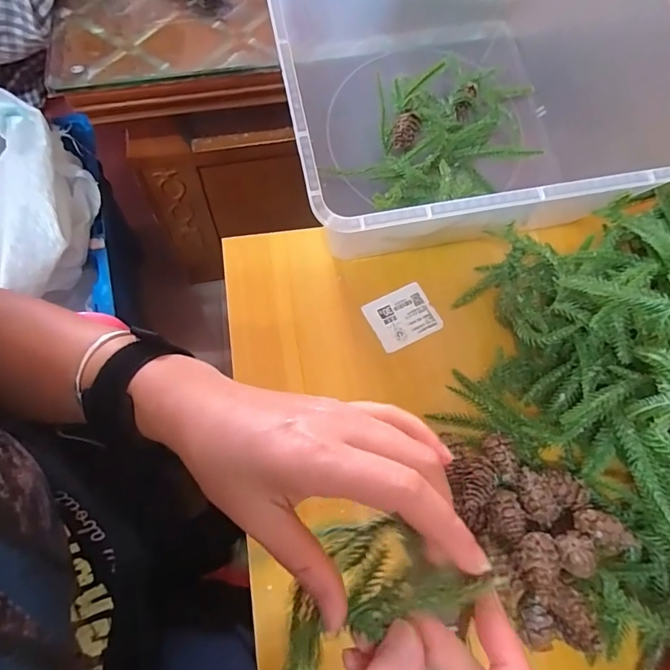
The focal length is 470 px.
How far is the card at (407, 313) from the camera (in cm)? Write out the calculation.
Opposite edges: (373, 332), (431, 304)
True size ~ 5.7 cm
Size in pixels = sqrt((431 - 373)**2 + (332 - 304)**2) = 64 px
Distance from the camera = focal length * true size / size in pixels = 470 * 5.7 / 64 = 41.9 cm
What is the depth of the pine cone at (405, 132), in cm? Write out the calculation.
Opposite edges: (414, 111), (394, 153)
True size ~ 4.4 cm
Size in pixels = sqrt((414 - 394)**2 + (153 - 111)**2) = 47 px
Distance from the camera = focal length * true size / size in pixels = 470 * 4.4 / 47 = 44.0 cm
